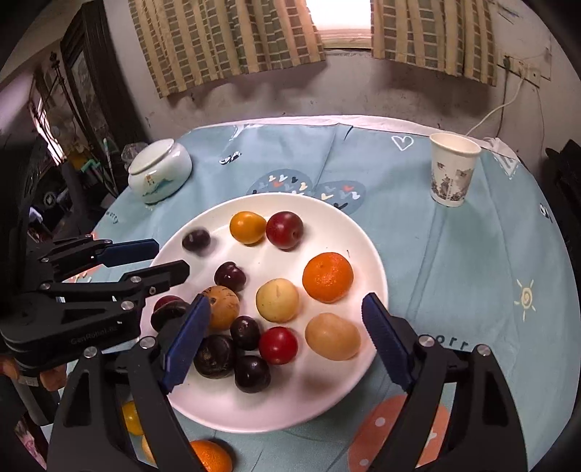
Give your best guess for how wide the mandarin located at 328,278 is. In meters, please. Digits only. 0.042
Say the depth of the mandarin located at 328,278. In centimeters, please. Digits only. 17.4
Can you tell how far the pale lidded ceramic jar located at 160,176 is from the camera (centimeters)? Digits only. 33.0
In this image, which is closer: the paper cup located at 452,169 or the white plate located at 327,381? white plate
